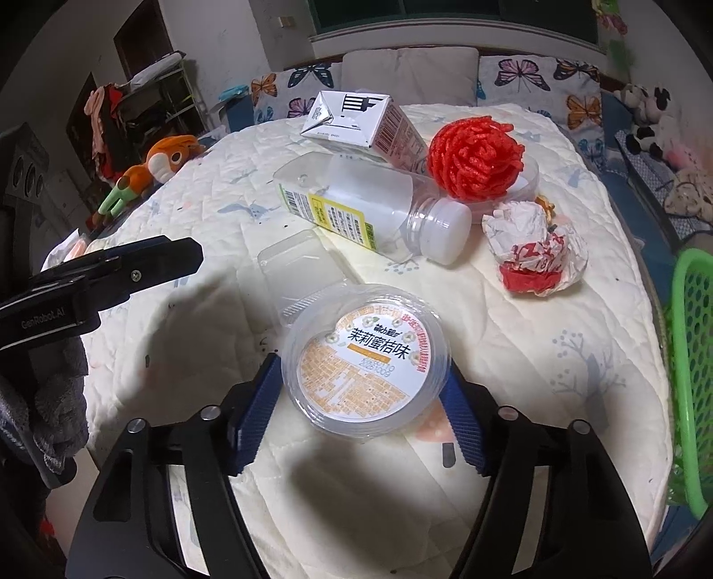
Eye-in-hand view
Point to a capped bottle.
(366,205)
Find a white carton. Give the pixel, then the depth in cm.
(360,119), 16 cm
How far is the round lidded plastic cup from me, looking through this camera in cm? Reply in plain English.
Looks like 11 cm.
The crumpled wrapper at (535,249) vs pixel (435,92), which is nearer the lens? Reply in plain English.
It looks like the crumpled wrapper at (535,249) is nearer.
